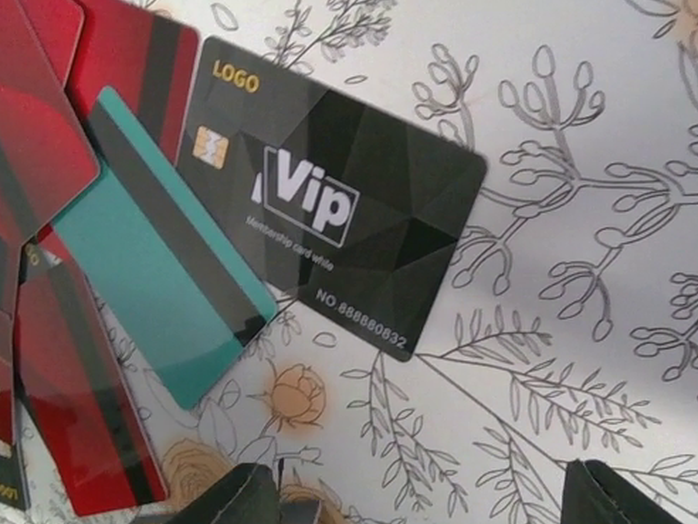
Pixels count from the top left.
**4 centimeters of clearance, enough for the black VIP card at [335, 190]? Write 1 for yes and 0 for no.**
0

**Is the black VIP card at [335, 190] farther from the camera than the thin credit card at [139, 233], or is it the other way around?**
thin credit card

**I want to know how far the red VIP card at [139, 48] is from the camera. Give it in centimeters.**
16.9

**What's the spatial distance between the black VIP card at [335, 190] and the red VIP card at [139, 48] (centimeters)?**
7.4

